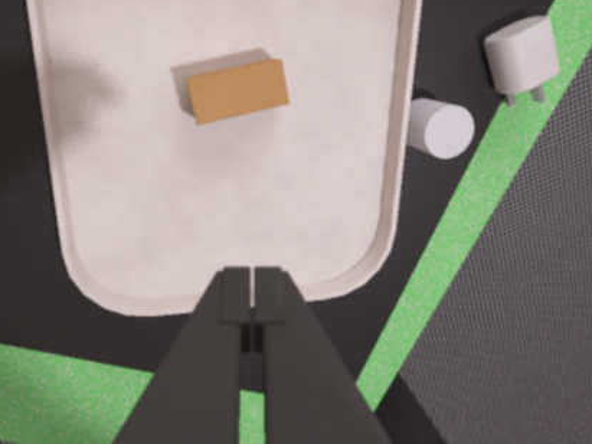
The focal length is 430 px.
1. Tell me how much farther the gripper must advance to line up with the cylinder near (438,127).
approximately 18.7 centimetres
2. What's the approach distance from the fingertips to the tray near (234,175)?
approximately 18.6 centimetres
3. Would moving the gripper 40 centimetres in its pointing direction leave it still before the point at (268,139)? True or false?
false
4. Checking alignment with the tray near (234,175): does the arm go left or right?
left
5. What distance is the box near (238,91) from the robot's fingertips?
approximately 18.4 centimetres
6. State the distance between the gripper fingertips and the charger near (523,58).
approximately 30.2 centimetres
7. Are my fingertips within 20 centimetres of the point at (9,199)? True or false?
false
